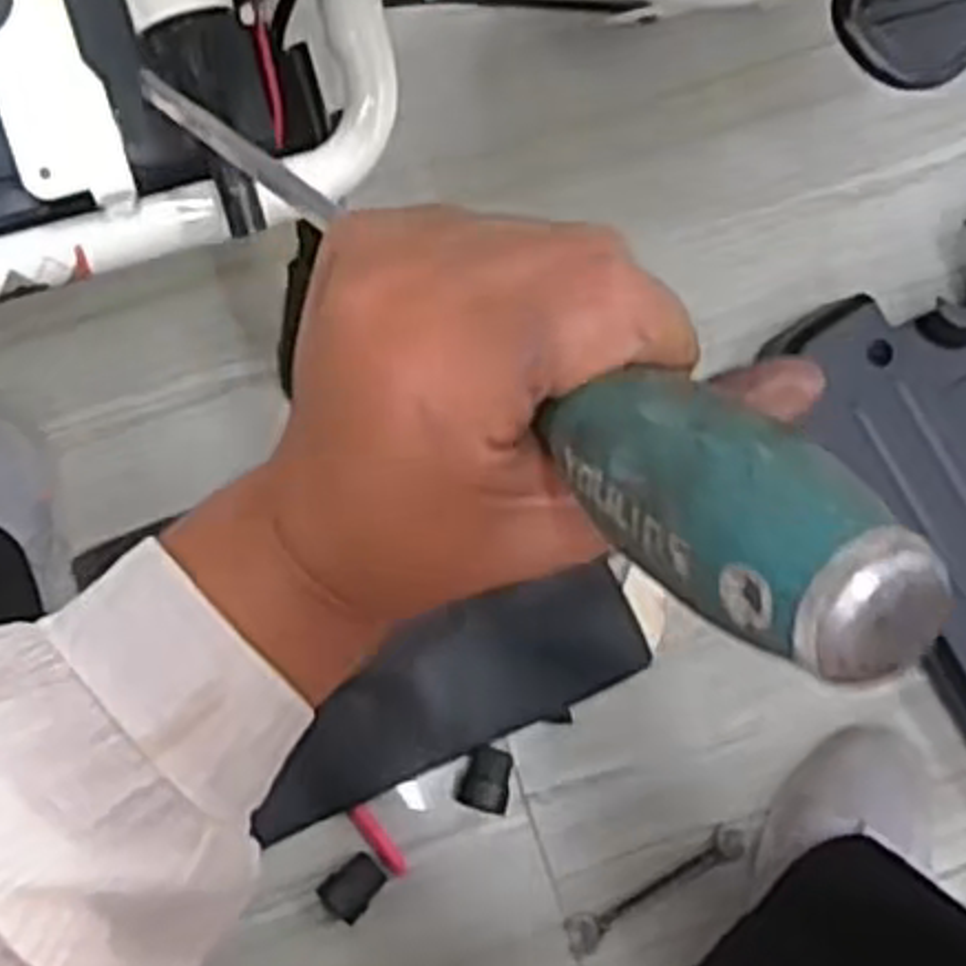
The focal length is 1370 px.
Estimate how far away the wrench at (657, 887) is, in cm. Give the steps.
Edges: (569, 945), (746, 831)
Actual size parallel to the image plane ≈ 12.4 cm
Apparent size = √((746 - 569)² + (945 - 831)²) = 211 px
Distance from the camera = focal length · actual size / apparent size = 1370 · 12.4 / 211 = 80.5 cm
